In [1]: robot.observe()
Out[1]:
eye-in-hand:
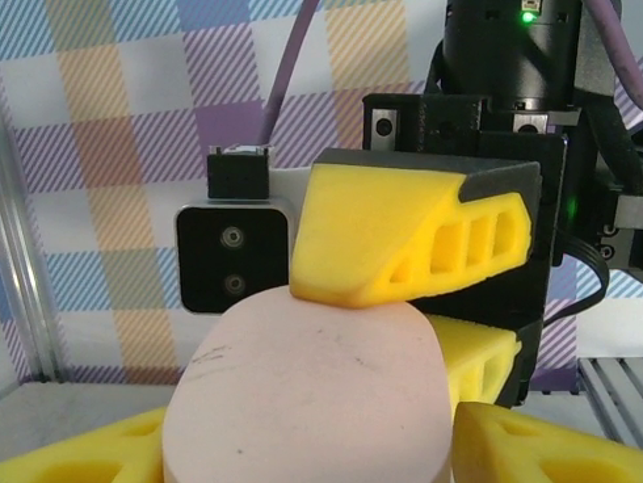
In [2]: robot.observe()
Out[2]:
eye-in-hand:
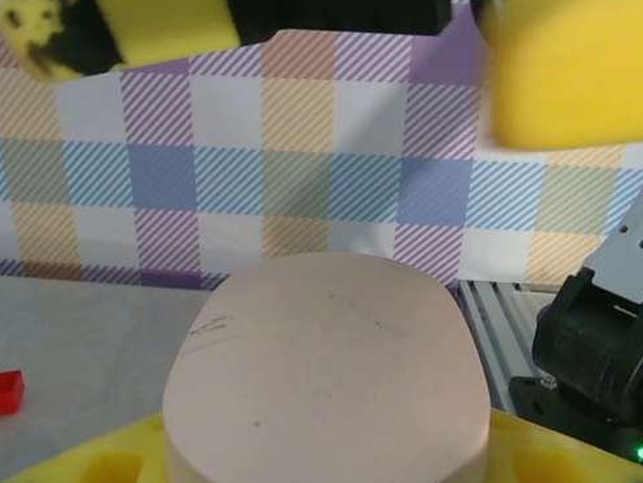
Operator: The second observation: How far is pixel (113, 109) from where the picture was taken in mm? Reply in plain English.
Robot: Pixel (113, 109) sits about 646 mm away.
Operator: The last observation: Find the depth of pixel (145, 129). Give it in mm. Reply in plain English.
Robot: That's 653 mm.
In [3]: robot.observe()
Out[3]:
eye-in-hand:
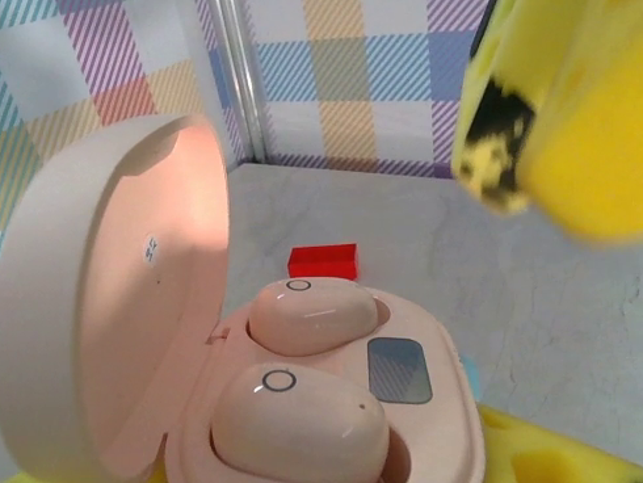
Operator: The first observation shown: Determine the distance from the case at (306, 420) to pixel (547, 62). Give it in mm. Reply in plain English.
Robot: ~185 mm
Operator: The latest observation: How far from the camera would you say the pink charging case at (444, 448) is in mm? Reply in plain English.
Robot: Depth: 59 mm.
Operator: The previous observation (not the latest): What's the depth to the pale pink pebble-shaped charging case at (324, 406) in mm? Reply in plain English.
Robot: Roughly 58 mm from the viewpoint.
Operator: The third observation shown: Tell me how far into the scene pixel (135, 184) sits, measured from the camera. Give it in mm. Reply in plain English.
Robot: Roughly 70 mm from the viewpoint.
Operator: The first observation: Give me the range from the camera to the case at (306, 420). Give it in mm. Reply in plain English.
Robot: It's about 67 mm away.
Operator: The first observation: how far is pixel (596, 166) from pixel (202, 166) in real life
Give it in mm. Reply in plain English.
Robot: Close to 516 mm.
